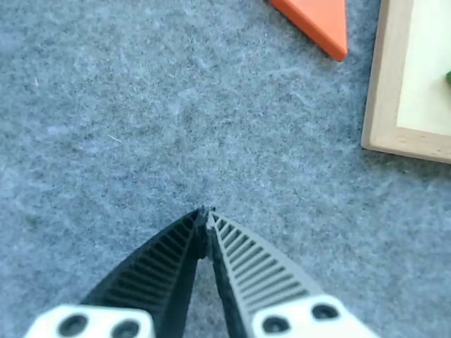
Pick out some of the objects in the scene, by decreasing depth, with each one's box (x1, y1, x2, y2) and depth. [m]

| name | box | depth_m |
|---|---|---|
| wooden tray | [362, 0, 451, 163] | 0.127 |
| orange triangle block | [271, 0, 348, 61] | 0.124 |

